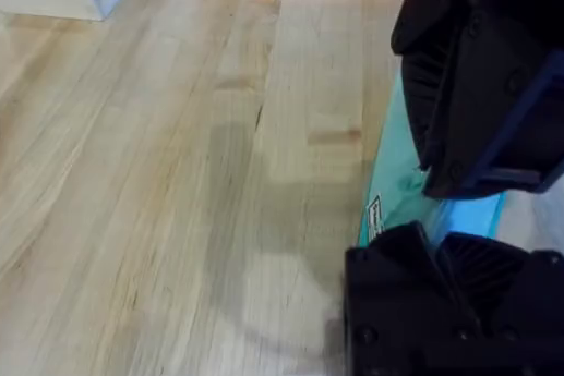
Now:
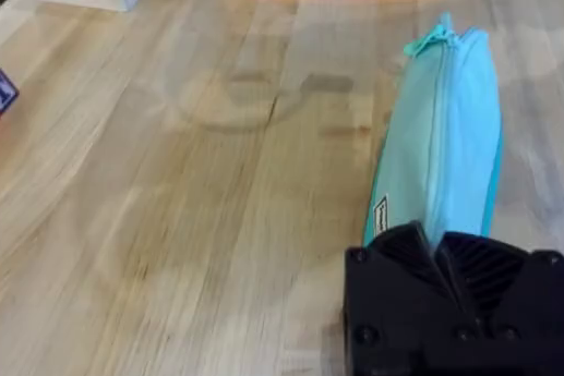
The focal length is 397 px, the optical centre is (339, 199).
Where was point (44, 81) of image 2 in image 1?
[18, 100]
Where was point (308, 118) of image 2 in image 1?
[296, 124]
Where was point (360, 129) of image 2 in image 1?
[350, 133]
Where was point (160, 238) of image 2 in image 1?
[149, 261]
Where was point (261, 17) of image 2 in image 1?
[241, 20]
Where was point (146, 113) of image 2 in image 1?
[127, 129]
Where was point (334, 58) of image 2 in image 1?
[319, 59]
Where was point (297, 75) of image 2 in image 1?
[282, 79]
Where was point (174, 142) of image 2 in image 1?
[157, 158]
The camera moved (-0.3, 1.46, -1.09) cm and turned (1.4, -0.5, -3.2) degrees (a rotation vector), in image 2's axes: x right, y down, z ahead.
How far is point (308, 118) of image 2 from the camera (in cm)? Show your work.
Same point in image 1: (296, 124)
Lens distortion: small
Without the rotation = (296, 124) rotated by (-1.4, 0.5, 3.2) degrees = (304, 132)
Disparity in y = 132 - 118 = 14 px
Pixels from centre = 132 - 199 = -67 px
Depth = (focal length · move down - pixels from centre · move ahead) / disparity = (397 · 1.46 - (-67) · (-1.09)) / 14 = (579.62 - 73.03) / 14 = 506.59 / 14 = 36.2 cm
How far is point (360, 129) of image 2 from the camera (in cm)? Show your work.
Same point in image 1: (350, 133)
Lens distortion: small
Without the rotation = (350, 133) rotated by (-1.4, 0.5, 3.2) degrees = (357, 144)
Disparity in y = 144 - 129 = 15 px
Pixels from centre = 144 - 199 = -55 px
Depth = (focal length · move down - pixels from centre · move ahead) / disparity = (397 · 1.46 - (-55) · (-1.09)) / 15 = (579.62 - 59.95) / 15 = 519.67 / 15 = 34.6 cm
